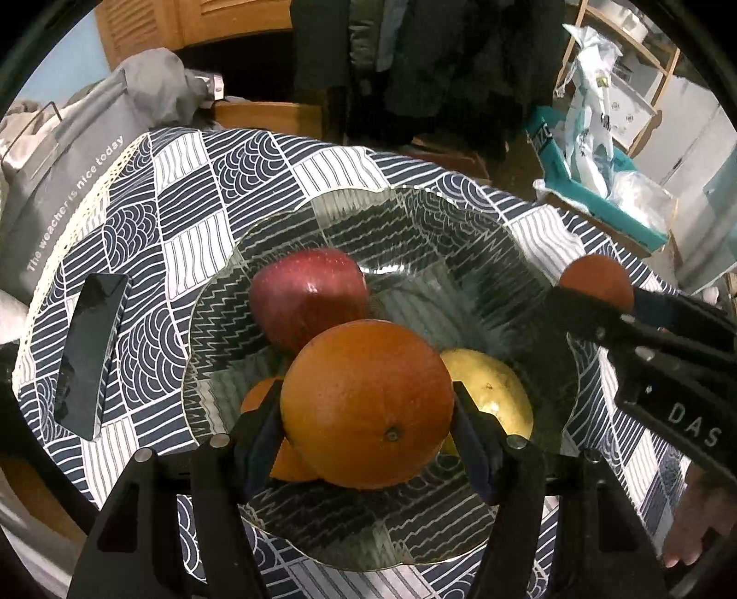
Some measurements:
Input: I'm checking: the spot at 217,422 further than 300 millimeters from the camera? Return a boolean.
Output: False
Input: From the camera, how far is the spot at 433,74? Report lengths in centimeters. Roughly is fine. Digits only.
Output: 31
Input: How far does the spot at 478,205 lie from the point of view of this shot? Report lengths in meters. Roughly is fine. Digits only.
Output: 0.23
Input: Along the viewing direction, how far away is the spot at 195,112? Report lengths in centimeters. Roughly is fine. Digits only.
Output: 46
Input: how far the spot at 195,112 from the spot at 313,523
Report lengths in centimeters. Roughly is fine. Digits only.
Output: 78
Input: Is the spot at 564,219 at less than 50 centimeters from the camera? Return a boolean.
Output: True
